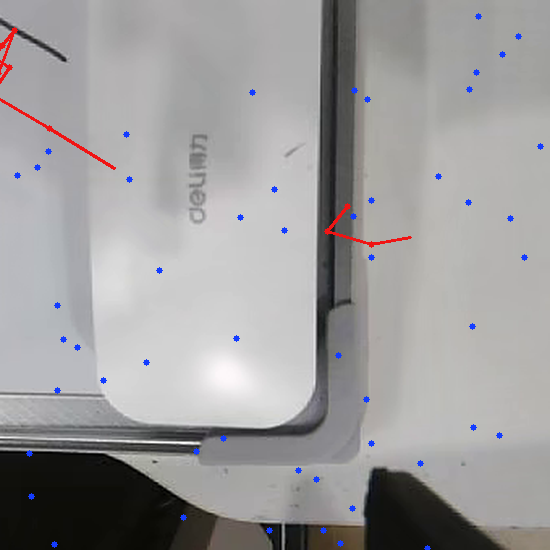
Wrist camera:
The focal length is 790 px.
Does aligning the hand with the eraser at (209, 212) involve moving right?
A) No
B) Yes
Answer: B)
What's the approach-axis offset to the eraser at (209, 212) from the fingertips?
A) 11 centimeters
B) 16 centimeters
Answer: A)
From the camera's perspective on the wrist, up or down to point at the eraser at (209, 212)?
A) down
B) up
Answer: B)
